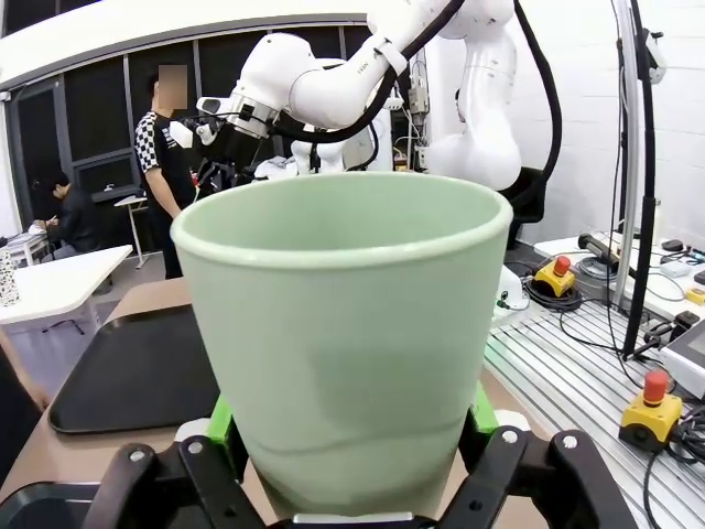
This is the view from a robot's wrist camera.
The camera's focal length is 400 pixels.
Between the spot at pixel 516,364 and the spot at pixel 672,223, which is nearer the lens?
the spot at pixel 516,364

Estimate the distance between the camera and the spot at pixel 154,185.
around 189 centimeters

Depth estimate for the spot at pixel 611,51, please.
around 205 centimeters

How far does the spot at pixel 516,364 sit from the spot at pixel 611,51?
around 265 centimeters

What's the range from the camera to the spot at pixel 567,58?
around 248 centimeters

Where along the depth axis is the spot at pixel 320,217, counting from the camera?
around 14 centimeters

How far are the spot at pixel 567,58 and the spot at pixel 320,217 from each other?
around 333 centimeters

